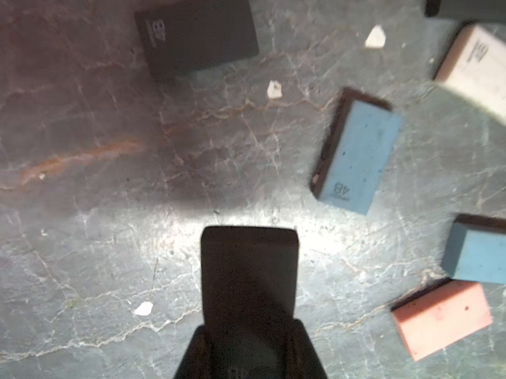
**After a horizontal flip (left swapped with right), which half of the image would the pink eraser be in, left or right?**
Left.

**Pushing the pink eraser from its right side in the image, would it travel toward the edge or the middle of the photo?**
The middle.

